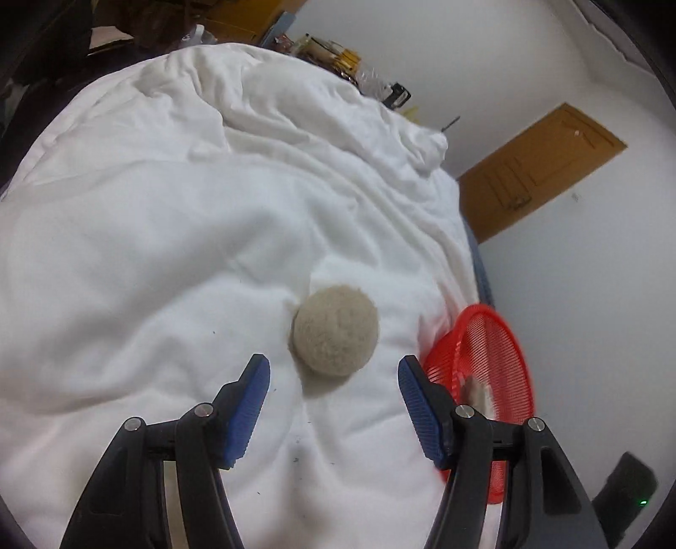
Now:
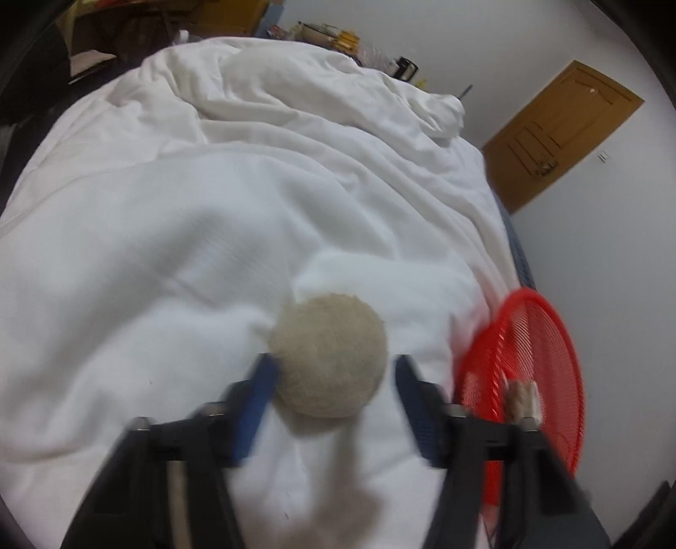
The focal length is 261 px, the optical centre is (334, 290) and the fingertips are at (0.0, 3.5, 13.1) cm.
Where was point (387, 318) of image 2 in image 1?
[378, 307]
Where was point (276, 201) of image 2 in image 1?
[304, 212]
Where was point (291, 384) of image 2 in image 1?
[317, 344]
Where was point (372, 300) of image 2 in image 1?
[369, 293]
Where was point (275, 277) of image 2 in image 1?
[301, 269]
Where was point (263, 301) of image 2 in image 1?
[292, 286]
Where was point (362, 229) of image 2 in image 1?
[358, 243]
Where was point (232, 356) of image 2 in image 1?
[272, 322]
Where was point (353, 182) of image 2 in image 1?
[353, 205]
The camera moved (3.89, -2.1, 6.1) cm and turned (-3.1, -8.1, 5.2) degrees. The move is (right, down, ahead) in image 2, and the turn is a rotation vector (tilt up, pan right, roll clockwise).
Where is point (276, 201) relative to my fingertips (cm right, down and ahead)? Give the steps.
In image 1: (304, 212)
Lens distortion: small
Without the rotation = (304, 212) rotated by (3.1, 8.1, -5.2) degrees = (333, 198)
Parallax in x = 333 − 276 = 57 px
Pixels from centre = 333 − 334 = -1 px
Depth = (focal length × move right − pixels from centre × move ahead) / parallax = (261 × 3.89 − (-1) × 6.1) / 57 = (1015.29 − (-6.1)) / 57 = 1021.39 / 57 = 17.9 cm
Right of the camera ≈ -4.2 cm
Down from the camera ≈ -6.5 cm
From the fingertips = (right, down, depth) − fingertips = (-4.2, -6.5, 17.9) − (0.0, 3.5, 13.1) = (-4.2, -10.0, 4.8) cm
Would the fingertips close on that exact spot? no
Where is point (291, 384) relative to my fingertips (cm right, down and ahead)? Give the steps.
In image 1: (317, 344)
Lens distortion: small
Without the rotation = (317, 344) rotated by (3.1, 8.1, -5.2) degrees = (358, 329)
Parallax in x = 358 − 291 = 67 px
Pixels from centre = 358 − 334 = 24 px
Depth = (focal length × move right − pixels from centre × move ahead) / parallax = (261 × 3.89 − 24 × 6.1) / 67 = (1015.29 − 146.4) / 67 = 868.89 / 67 = 13.0 cm
Right of the camera ≈ -2.2 cm
Down from the camera ≈ 4.9 cm
From the fingertips = (right, down, depth) − fingertips = (-2.2, 4.9, 13.0) − (0.0, 3.5, 13.1) = (-2.2, 1.4, -0.1) cm
Would the fingertips close on that exact spot? maybe
